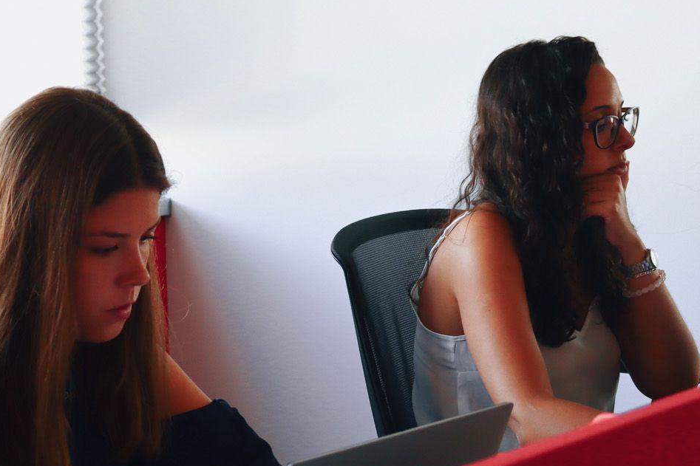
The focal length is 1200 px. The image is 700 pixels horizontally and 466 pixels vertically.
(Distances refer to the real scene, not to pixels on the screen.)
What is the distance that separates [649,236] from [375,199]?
2.41 ft

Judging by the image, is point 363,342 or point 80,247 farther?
point 363,342

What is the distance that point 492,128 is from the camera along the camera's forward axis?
1942 millimetres

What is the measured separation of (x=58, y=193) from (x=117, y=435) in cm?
34

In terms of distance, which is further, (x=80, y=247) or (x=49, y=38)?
(x=49, y=38)

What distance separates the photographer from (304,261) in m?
3.18

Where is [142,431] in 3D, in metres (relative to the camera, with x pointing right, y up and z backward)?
(-0.25, -0.24, -1.47)

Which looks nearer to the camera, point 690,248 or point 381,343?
point 381,343

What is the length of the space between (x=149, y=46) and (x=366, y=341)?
1696 mm

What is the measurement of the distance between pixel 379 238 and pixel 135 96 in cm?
160

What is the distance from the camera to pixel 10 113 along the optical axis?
1.30 metres

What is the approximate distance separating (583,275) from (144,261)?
2.95 feet

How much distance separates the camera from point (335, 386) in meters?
3.15

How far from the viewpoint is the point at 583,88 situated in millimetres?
1909

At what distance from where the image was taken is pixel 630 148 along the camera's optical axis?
2027mm

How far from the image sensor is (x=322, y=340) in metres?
3.15

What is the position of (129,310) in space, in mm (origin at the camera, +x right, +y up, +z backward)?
(-256, -90, -1394)

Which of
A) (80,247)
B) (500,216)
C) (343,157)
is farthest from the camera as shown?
(343,157)

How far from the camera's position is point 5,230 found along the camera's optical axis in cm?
129

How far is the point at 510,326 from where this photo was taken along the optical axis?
1756 millimetres

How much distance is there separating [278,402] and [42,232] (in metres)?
2.05

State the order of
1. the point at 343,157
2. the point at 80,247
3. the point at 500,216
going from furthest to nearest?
the point at 343,157 > the point at 500,216 > the point at 80,247

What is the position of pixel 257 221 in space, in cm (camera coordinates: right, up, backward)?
(-25, 3, -326)
